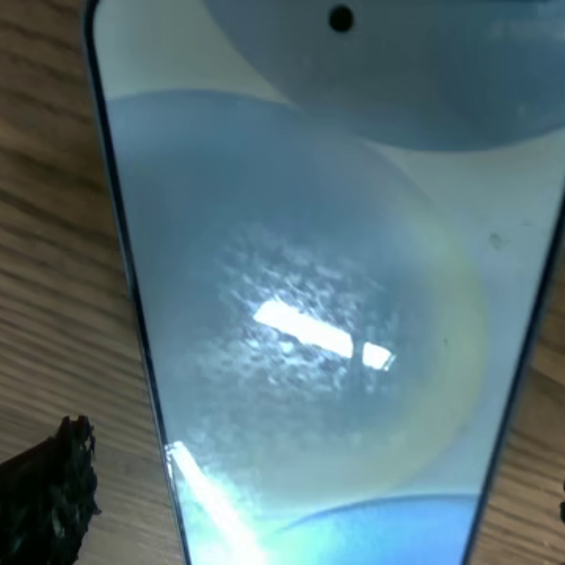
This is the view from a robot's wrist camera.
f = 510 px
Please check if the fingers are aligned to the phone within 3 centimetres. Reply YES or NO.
NO
